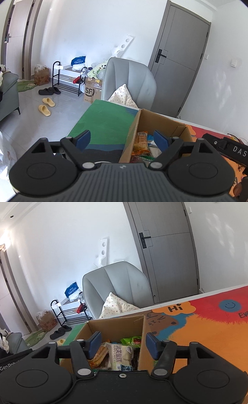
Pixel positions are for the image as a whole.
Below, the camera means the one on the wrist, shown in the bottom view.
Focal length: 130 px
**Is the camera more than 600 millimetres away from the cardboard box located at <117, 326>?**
Nope.

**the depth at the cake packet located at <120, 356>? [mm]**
235 millimetres.

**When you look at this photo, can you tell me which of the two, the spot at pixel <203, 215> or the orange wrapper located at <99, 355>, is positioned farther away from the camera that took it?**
The spot at pixel <203, 215>.

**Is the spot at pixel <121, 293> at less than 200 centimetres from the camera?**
Yep.

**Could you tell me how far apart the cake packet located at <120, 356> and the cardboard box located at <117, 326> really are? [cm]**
8.7 centimetres.

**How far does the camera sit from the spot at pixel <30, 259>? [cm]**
184.8 centimetres.

